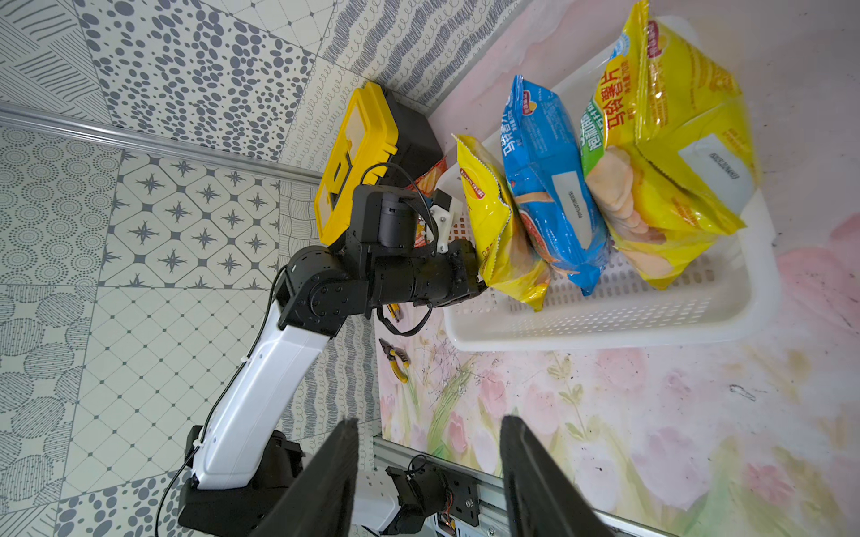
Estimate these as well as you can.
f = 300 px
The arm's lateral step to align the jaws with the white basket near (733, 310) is twenty-three centimetres to the right.
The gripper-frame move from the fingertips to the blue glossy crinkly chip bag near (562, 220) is ten centimetres to the right, one centimetre up and sixteen centimetres forward.
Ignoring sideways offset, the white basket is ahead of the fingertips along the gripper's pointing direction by twelve centimetres.
